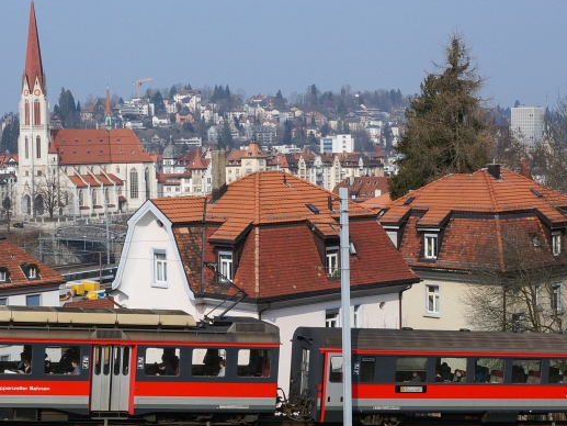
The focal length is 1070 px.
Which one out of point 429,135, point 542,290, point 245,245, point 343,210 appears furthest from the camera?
point 429,135

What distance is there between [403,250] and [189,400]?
22060 mm

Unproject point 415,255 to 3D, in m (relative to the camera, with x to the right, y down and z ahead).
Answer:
(5.63, 1.82, 45.99)

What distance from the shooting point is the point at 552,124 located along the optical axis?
2030 inches

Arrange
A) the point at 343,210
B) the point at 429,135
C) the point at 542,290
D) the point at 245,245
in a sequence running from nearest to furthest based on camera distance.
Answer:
the point at 343,210
the point at 245,245
the point at 542,290
the point at 429,135

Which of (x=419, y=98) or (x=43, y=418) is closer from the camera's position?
(x=43, y=418)

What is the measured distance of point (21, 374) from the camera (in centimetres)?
2541

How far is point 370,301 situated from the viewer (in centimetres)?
3805

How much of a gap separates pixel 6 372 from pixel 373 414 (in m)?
9.34

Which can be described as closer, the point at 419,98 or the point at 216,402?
the point at 216,402

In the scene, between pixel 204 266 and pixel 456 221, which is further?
pixel 456 221

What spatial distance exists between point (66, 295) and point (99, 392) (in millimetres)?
53863

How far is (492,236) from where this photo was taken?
1698 inches

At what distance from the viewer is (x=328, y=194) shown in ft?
143

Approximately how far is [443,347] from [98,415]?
29.6 feet

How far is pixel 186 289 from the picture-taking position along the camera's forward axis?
36.9 meters

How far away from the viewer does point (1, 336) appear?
82.7ft

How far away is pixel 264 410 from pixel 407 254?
20.6 meters

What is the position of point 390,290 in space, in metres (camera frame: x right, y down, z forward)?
(3.89, 2.81, 38.78)

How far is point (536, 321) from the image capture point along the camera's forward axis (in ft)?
131

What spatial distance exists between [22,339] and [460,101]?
42.9m

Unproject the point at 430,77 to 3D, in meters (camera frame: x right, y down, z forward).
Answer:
(8.73, -8.03, 64.48)

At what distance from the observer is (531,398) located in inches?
1117
